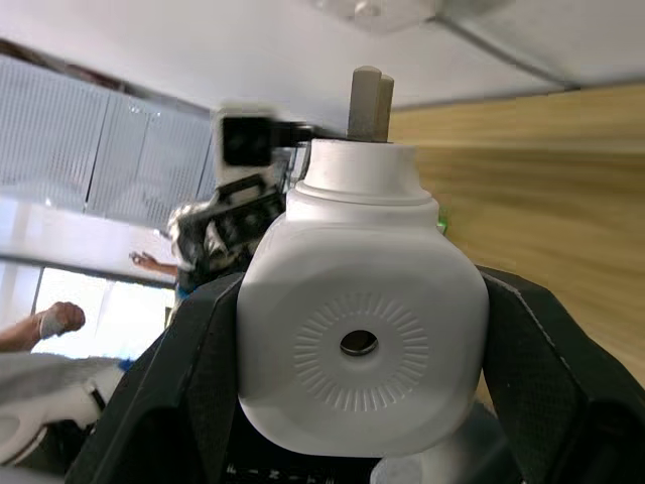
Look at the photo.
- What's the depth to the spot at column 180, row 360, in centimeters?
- Approximately 6.3 cm
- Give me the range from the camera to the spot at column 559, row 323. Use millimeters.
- Approximately 68 mm
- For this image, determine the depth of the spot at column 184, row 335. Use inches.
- Approximately 2.7 in
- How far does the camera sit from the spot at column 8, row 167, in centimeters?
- Approximately 116.1 cm
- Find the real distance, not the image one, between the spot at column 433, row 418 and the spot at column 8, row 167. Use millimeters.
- Approximately 1468 mm
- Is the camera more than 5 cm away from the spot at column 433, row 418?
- Yes
